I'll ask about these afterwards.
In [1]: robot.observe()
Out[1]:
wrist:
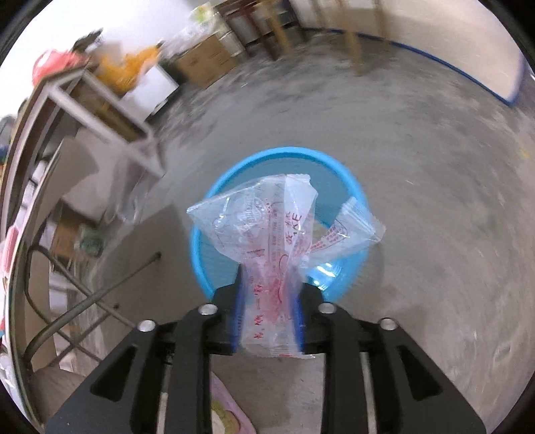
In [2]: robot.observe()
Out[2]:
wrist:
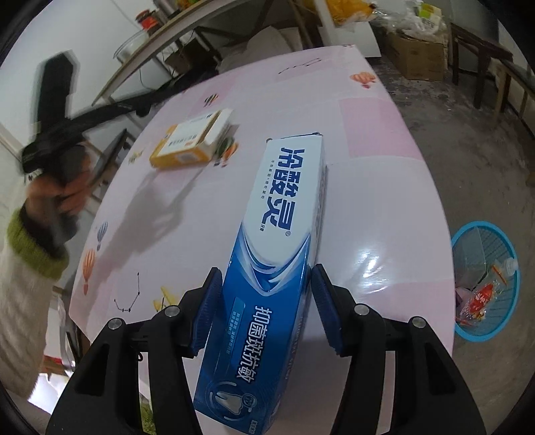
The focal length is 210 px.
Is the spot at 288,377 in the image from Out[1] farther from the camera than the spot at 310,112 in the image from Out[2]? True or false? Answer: True
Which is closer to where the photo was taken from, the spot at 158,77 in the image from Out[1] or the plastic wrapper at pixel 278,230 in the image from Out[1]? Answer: plastic wrapper at pixel 278,230 in the image from Out[1]
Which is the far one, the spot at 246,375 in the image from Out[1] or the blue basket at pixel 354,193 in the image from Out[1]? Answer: spot at 246,375 in the image from Out[1]
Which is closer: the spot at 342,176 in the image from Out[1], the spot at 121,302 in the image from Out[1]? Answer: spot at 342,176 in the image from Out[1]
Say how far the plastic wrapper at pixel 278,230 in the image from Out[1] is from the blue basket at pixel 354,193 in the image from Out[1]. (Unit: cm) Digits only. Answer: 15.8
